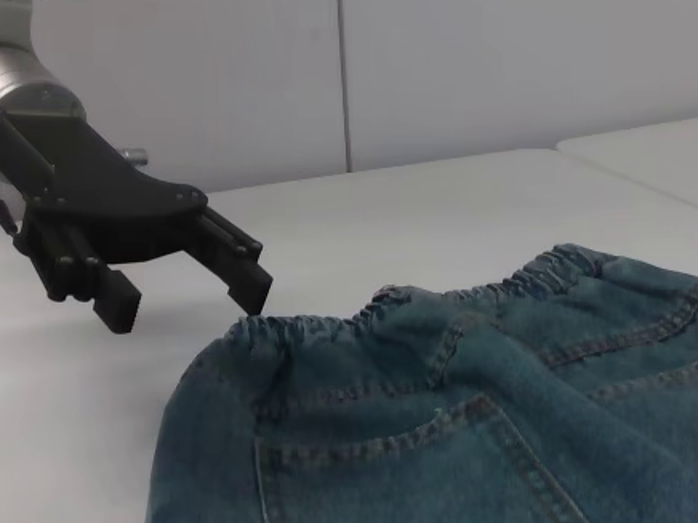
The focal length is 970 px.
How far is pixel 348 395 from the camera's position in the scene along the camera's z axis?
1.623 feet

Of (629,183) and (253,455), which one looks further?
(629,183)

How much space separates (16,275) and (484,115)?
0.474 meters

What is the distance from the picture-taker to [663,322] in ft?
1.803

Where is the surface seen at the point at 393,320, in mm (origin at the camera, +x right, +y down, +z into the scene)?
(25, 33, 546)

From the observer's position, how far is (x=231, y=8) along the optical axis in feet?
2.771

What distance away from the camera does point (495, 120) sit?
958 mm

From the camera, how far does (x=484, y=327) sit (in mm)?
502

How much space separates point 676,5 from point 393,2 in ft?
0.959

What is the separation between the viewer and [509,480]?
421mm

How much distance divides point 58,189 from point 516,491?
0.807ft

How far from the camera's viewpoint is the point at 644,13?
3.156 ft

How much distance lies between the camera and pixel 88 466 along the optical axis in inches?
18.07

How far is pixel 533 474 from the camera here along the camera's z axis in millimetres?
421

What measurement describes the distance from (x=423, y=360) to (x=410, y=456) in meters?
0.080

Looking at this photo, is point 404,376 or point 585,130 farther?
point 585,130

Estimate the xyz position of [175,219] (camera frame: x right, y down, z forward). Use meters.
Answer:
(-0.084, -0.020, 0.465)

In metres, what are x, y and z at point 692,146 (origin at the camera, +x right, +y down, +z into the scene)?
(0.320, -0.108, 0.925)

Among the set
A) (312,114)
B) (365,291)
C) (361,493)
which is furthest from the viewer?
(312,114)

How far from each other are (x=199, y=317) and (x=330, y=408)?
0.530ft

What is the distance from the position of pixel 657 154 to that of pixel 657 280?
0.353m

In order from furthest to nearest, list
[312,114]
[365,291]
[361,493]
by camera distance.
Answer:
1. [312,114]
2. [365,291]
3. [361,493]
